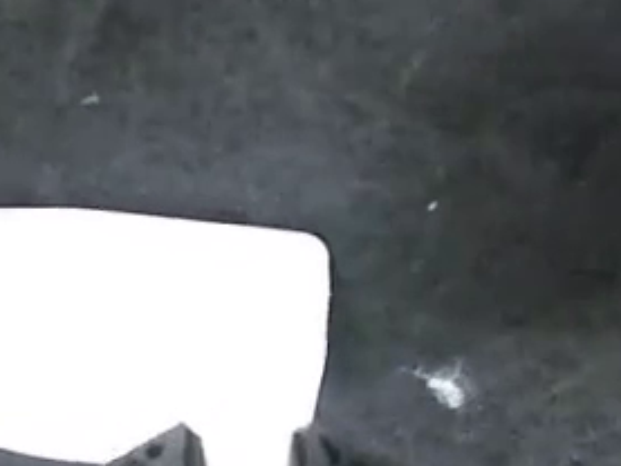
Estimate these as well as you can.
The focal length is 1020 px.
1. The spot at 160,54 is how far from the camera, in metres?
0.113
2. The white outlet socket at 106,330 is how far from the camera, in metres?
0.125
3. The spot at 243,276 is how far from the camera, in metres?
0.123
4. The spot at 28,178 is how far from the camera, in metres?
0.125
